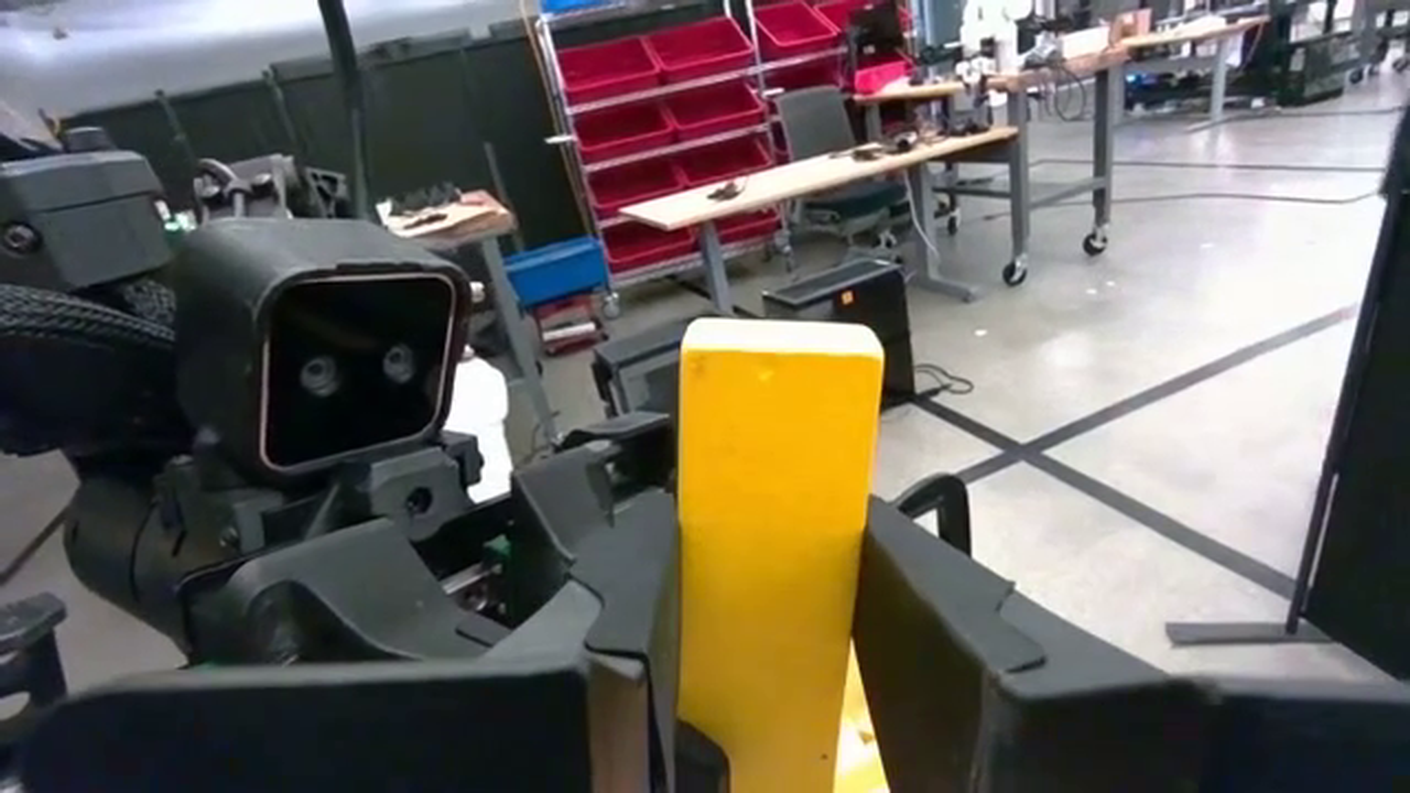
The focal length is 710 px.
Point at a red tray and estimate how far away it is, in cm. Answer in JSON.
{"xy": [697, 51], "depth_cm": 419.2}
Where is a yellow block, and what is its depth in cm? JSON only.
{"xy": [781, 377], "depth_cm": 8.5}
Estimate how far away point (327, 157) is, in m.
4.064
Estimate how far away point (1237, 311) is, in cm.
280.3
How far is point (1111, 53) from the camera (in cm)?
330.1
